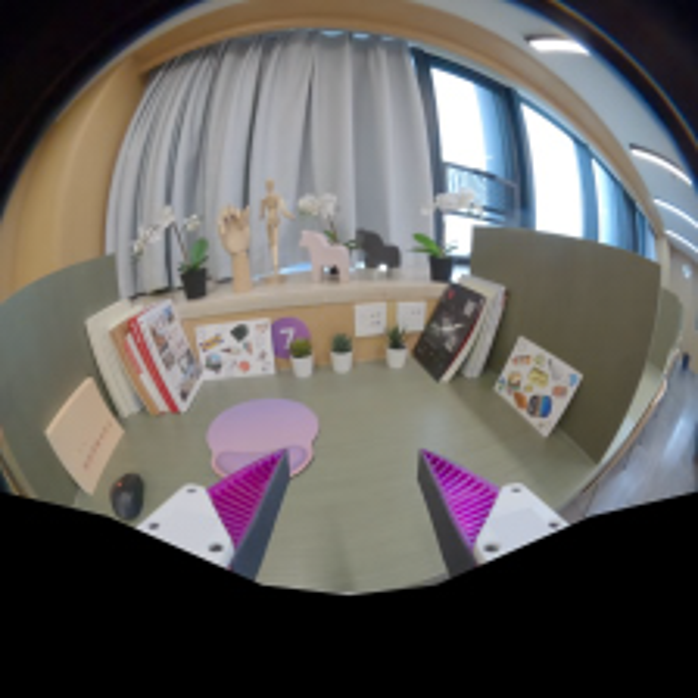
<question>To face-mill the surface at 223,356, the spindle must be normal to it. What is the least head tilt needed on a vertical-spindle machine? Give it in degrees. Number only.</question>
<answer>81</answer>
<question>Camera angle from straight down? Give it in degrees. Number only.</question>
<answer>65</answer>
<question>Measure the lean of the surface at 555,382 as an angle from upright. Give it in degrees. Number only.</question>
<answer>19</answer>
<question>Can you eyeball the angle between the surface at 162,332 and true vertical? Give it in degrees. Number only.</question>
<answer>12</answer>
